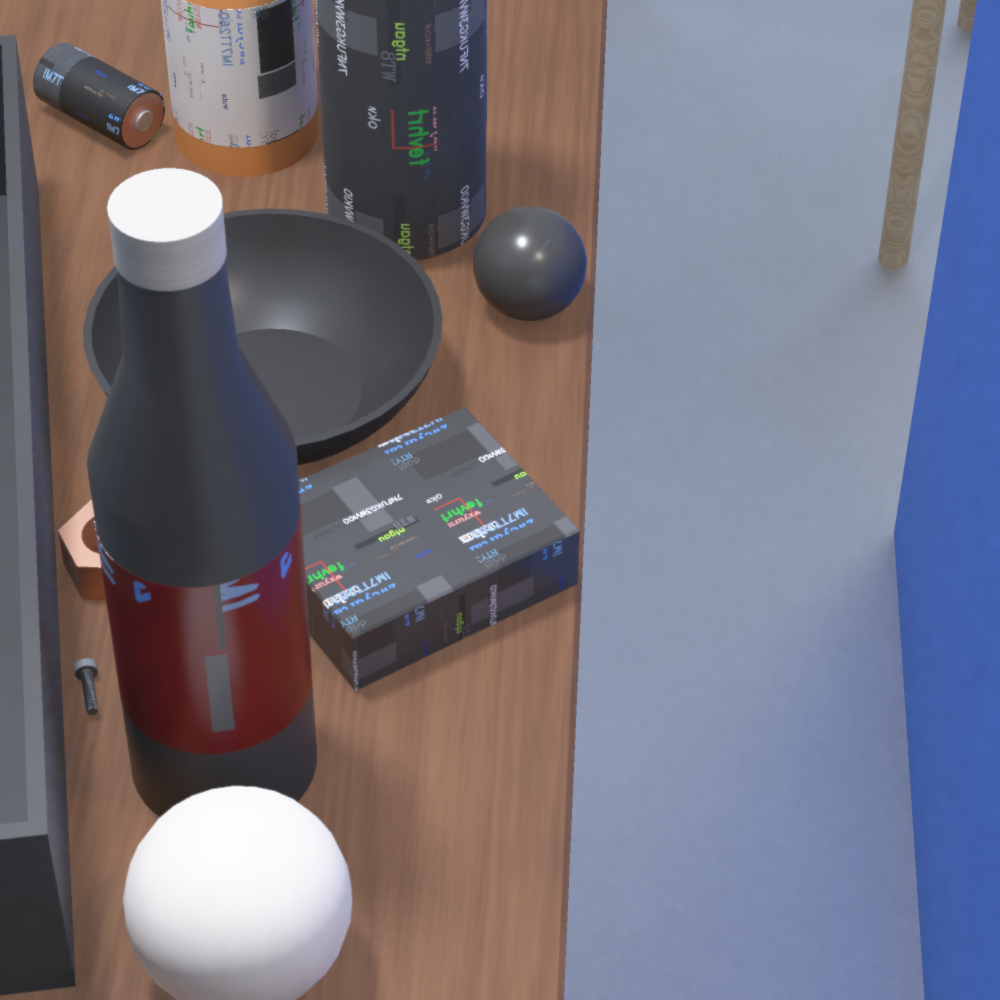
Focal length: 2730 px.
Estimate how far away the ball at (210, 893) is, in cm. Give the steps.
Physical size ≈ 6.5 cm
Opposite edges: (124, 893), (351, 893)
Apparent size = 351 - 124 = 227 px
Distance = focal length * physical size / apparent size = 2730 * 6.5 / 227 = 78.2 cm
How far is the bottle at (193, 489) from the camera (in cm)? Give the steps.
Physical size ≈ 5.9 cm
Opposite edges: (92, 501), (298, 477)
Apparent size = sqrt((298 - 92)^2 + (501 - 477)^2) = 207 px
Distance = focal length * physical size / apparent size = 2730 * 5.9 / 207 = 77.8 cm
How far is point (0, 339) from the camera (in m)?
1.018
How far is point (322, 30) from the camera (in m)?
0.991
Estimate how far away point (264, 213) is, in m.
1.016
